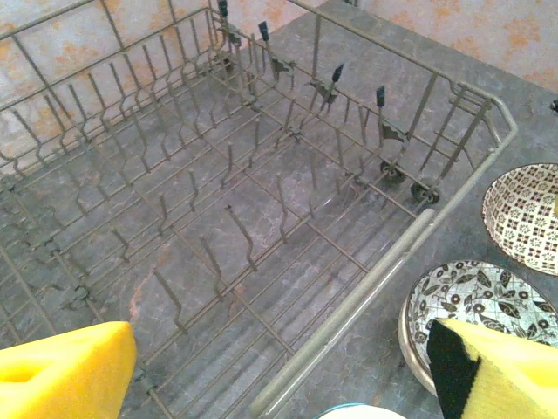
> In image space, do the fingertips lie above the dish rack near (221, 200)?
No
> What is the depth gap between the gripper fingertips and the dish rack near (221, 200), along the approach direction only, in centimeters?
33.0 centimeters
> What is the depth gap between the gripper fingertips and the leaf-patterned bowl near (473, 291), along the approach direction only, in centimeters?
18.1 centimeters
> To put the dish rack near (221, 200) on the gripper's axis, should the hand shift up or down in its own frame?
Down
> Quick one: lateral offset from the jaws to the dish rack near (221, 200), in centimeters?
Left 7.4 centimeters
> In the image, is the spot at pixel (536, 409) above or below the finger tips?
Below
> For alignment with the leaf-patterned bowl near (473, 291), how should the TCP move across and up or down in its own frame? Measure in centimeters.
Right 17.8 centimeters / down 13.0 centimeters
